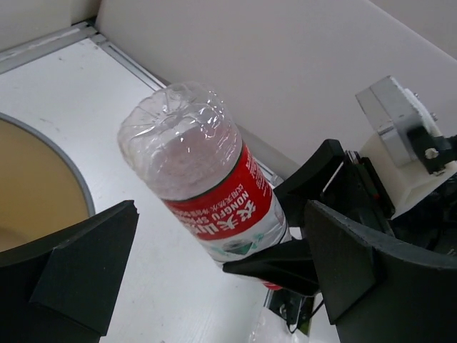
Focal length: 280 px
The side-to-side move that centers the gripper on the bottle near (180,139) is 1.9 centimeters to the left.
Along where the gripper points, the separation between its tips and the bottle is 2.1 centimeters.
